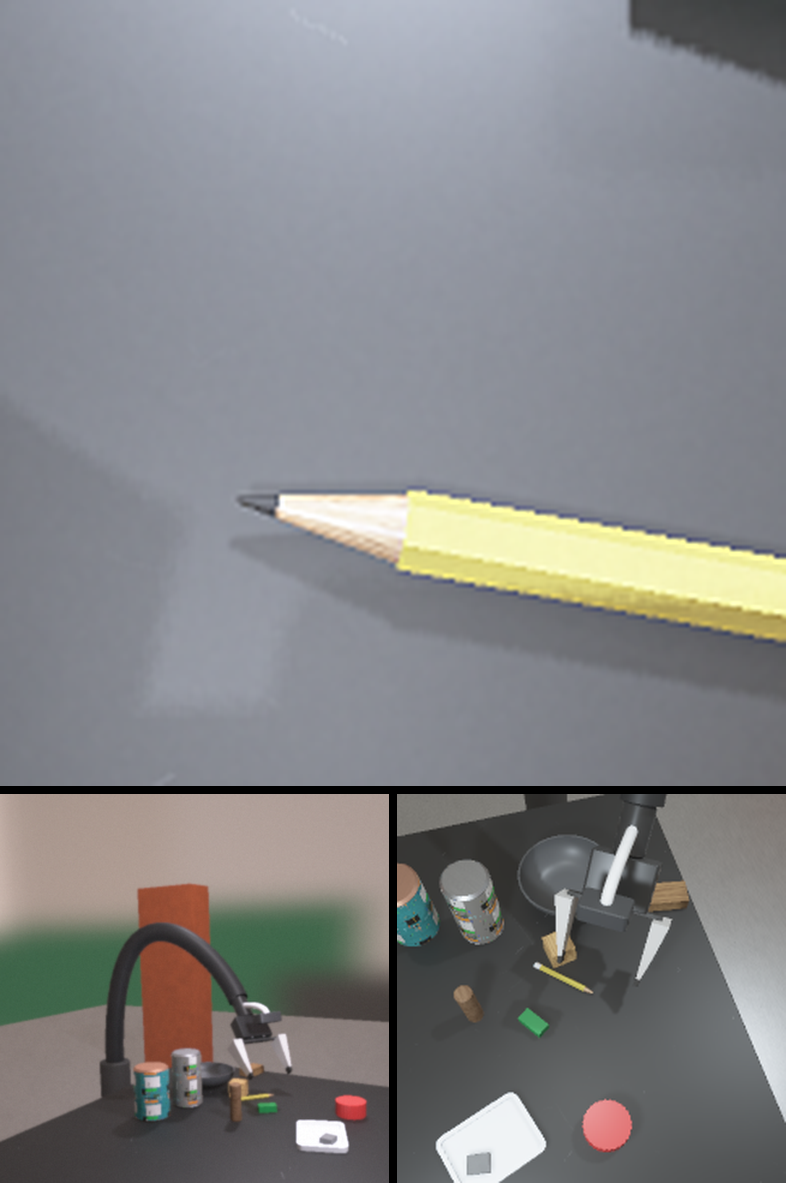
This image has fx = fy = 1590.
Operator: How far off is the point at x=301, y=57 from whoever took this picture?
A. 18.1cm
B. 8.6cm
Robot: A.
Operator: Guess how far the point at x=54, y=533 is from the lens.
A. 16.6cm
B. 8.7cm
Robot: A.
Operator: Work out how far the point at x=364, y=464 is from the pencil at x=628, y=572.
Robot: 2.9cm.
Operator: Report the depth value at the pencil at x=628, y=572.
A. 16.4cm
B. 11.5cm
Robot: A.
Operator: Guess how far the point at x=364, y=464 is from the lens.
A. 8.7cm
B. 17.1cm
C. 4.5cm
D. 33.6cm
Robot: B.
Operator: Depth reading at the point at x=388, y=285?
A. 17.6cm
B. 12.4cm
Robot: A.
